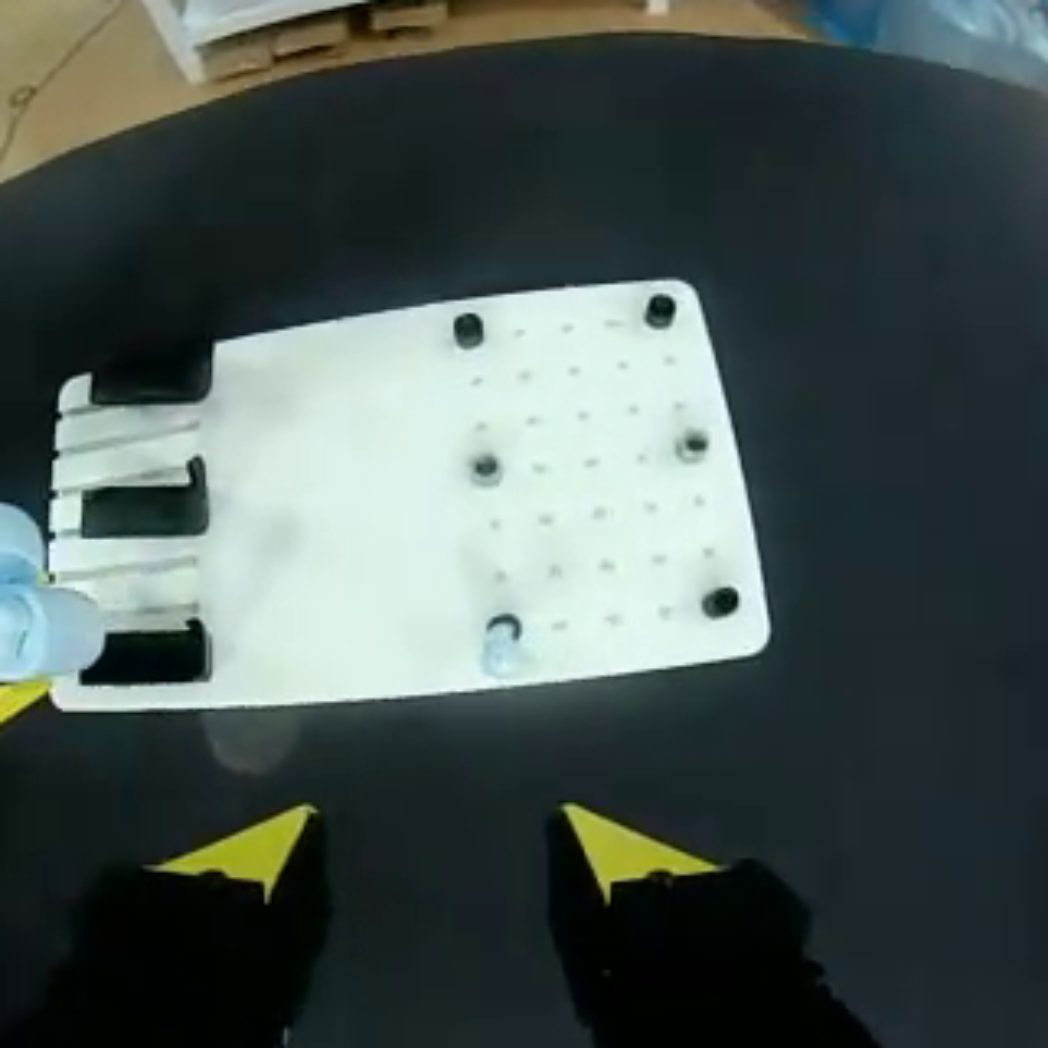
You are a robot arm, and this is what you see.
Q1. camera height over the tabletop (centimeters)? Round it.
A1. It's 26 cm up.

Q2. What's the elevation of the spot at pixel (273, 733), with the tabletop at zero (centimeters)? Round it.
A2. It's 0 cm up.

